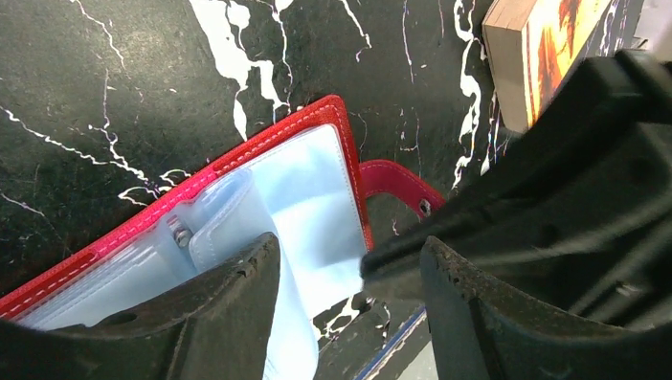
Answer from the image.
If you measured from the camera, would the pale blue sheet at pixel (292, 342) or the orange booklet at pixel (549, 25) be closer?
the pale blue sheet
From this vantage point, how far off is the point at (221, 368)? Spell it out.
nine centimetres
Need depth of the point at (291, 251) from the camera. Spell it out.
seventeen centimetres
Quick check: how far is the point at (372, 46) from the orange booklet at pixel (549, 25)? Spell it out.
fourteen centimetres
Check which of the point at (339, 167) and the point at (157, 31) is farther from the camera.
the point at (339, 167)
